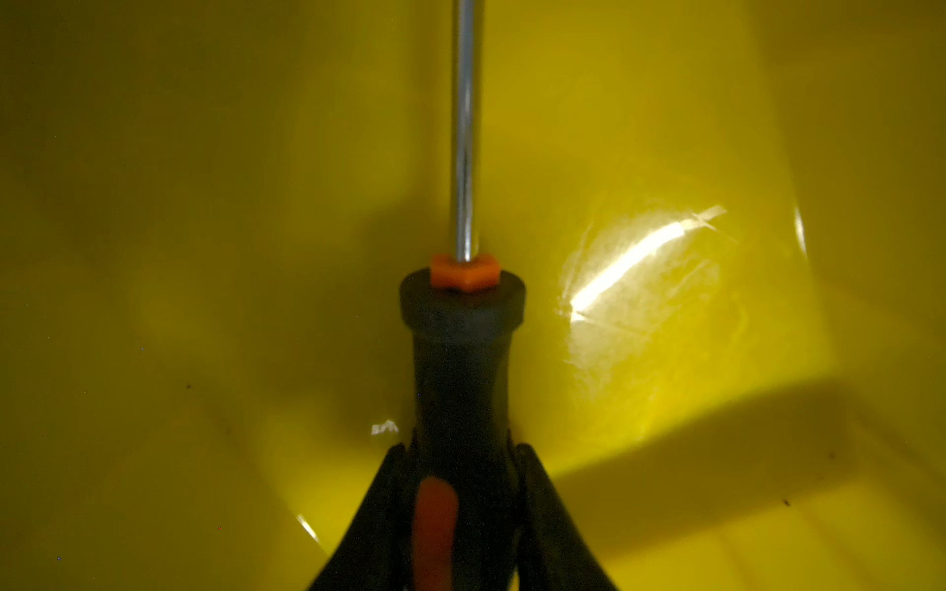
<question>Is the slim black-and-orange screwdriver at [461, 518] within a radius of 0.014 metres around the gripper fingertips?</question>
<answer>No</answer>
